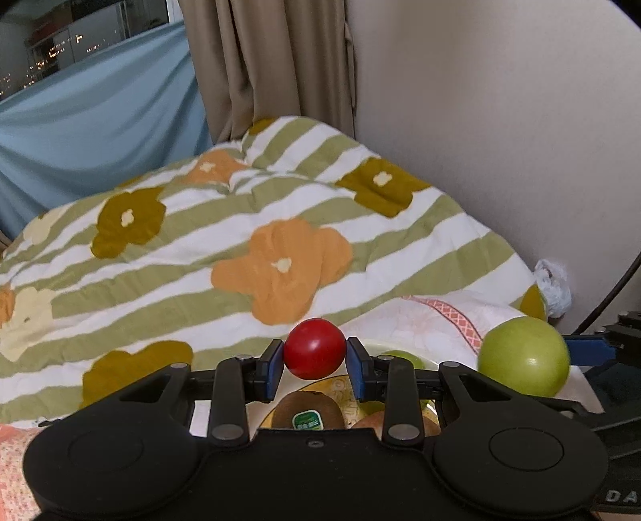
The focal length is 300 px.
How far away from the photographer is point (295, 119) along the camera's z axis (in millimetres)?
895

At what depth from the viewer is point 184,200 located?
2.189 feet

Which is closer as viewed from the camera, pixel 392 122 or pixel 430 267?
pixel 430 267

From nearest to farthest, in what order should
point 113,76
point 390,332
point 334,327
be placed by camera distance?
point 334,327
point 390,332
point 113,76

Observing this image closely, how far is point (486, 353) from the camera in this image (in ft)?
0.439

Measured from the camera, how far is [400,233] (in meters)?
0.621

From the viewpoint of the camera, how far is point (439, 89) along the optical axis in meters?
0.746

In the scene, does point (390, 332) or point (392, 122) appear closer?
point (390, 332)

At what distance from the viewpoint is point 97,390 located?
41.0 centimetres

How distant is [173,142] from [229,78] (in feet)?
1.465

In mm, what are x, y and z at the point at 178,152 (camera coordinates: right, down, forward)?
(-609, -559, 1145)

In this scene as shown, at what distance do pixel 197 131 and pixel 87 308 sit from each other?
93.5 centimetres

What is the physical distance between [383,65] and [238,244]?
86.9cm

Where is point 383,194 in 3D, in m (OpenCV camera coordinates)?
(0.172, -0.214, 0.727)

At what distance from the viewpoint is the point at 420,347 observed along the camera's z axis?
251 mm

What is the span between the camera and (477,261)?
1.716ft

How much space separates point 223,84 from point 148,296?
79.3 centimetres

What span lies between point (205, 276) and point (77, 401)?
374 millimetres

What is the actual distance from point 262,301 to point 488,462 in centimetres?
50.3

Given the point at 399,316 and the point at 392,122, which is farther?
the point at 392,122

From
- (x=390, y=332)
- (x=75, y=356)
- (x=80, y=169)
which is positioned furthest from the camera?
(x=80, y=169)

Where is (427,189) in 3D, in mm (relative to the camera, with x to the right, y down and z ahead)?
(270, -217, 667)

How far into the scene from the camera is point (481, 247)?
536mm
